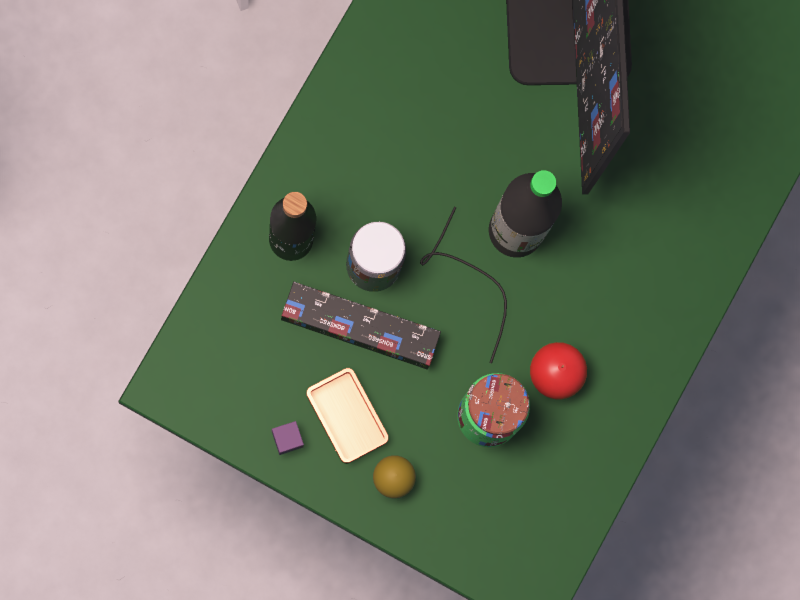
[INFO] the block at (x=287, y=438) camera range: 3.1 m
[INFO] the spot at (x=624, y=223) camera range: 3.2 m
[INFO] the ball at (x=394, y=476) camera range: 3.1 m
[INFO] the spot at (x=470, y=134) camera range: 3.2 m
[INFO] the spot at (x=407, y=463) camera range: 3.1 m
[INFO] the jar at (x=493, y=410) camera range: 3.0 m
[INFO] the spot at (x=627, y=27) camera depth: 3.3 m
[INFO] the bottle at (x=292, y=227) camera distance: 3.0 m
